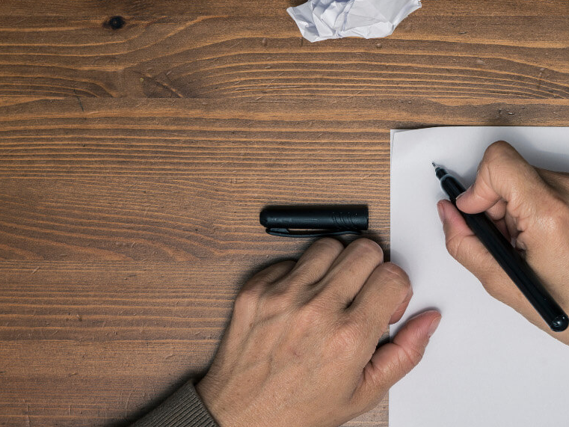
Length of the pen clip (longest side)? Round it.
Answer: About 5 centimetres
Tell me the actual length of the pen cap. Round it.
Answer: About 6 centimetres
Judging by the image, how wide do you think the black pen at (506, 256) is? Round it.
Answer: About 1 centimetre
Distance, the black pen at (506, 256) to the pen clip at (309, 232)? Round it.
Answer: About 10 centimetres
